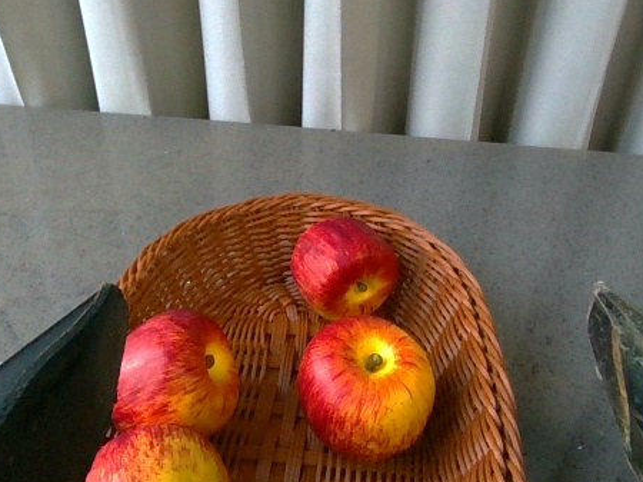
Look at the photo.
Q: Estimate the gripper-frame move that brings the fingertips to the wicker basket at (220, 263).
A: left 6.8 centimetres, down 19.6 centimetres and forward 26.5 centimetres
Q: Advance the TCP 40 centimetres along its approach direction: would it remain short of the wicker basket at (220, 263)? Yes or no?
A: no
